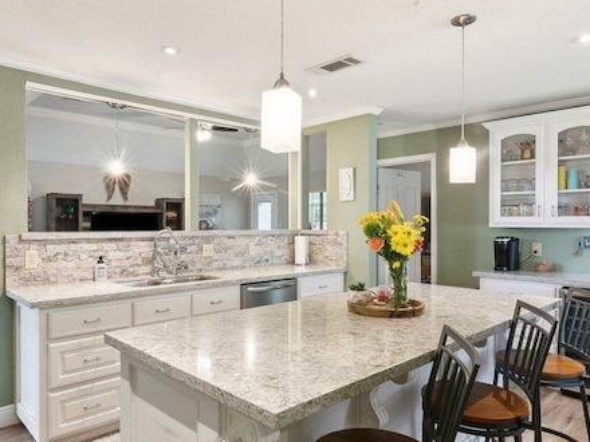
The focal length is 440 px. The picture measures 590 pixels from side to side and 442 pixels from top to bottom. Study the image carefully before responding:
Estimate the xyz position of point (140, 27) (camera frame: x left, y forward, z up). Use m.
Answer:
(0.88, 2.48, 1.10)

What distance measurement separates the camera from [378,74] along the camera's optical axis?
3.28m

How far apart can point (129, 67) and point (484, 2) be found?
2.30m

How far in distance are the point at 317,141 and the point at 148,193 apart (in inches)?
108

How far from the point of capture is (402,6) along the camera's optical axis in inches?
89.1

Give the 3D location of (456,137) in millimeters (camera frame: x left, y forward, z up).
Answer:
(-1728, 4762, 896)

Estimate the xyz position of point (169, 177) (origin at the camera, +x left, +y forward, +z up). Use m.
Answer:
(2.00, 6.88, 0.69)

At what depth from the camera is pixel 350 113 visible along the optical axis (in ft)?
14.1

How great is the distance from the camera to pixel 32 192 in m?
5.56

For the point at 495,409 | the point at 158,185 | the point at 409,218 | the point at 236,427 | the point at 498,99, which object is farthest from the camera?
the point at 158,185

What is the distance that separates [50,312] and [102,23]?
1662 mm

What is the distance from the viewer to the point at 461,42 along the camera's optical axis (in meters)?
2.71

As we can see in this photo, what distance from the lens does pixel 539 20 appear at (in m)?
2.44

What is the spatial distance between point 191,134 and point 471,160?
2.46 meters

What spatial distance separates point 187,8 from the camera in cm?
227

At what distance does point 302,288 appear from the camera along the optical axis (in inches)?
153

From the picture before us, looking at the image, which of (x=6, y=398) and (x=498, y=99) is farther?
(x=498, y=99)

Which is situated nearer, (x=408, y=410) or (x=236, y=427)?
(x=236, y=427)

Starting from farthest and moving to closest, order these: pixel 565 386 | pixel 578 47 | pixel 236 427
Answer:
pixel 578 47, pixel 565 386, pixel 236 427

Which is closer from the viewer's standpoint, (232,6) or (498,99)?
(232,6)

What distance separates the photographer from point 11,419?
9.23 ft

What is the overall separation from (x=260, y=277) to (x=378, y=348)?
82.6 inches

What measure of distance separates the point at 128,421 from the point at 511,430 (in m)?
1.43
